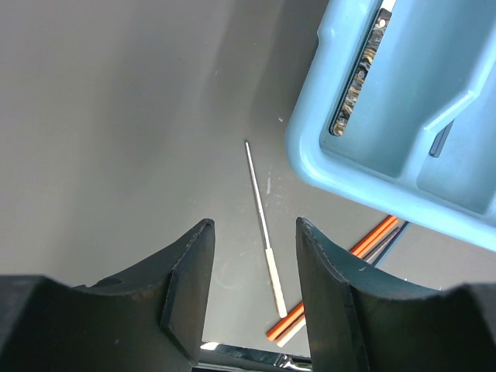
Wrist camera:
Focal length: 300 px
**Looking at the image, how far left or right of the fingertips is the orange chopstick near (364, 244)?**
right: 119 millimeters

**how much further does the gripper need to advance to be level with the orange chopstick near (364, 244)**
about 81 millimeters

